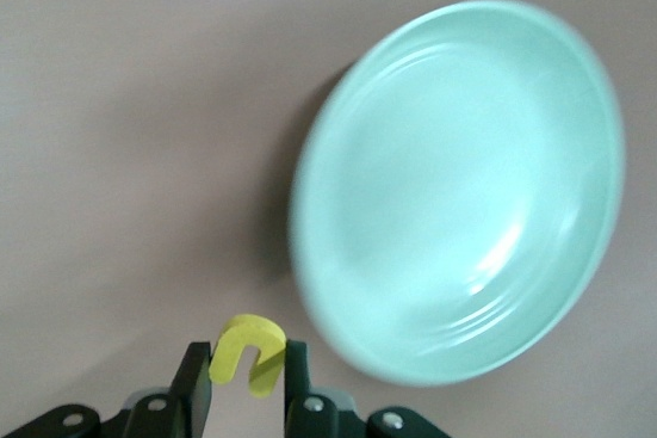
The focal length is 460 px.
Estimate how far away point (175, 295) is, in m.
0.229
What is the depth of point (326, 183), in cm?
23.0
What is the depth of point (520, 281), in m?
0.281
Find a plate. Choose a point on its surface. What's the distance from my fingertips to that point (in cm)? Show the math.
Where the fingertips would meet: pixel (249, 370), depth ≈ 16.4 cm
Plate: pixel (458, 185), depth ≈ 25.9 cm
Ahead = object depth - fingertip depth = 25.9 - 16.4 = 9.5 cm
Right of the fingertips ≈ 11.1 cm
Down from the fingertips ≈ -6.9 cm
Distance = √(ahead² + right² + down²) = √(9.5² + 11.1² + (-6.9)²) = 16.2 cm
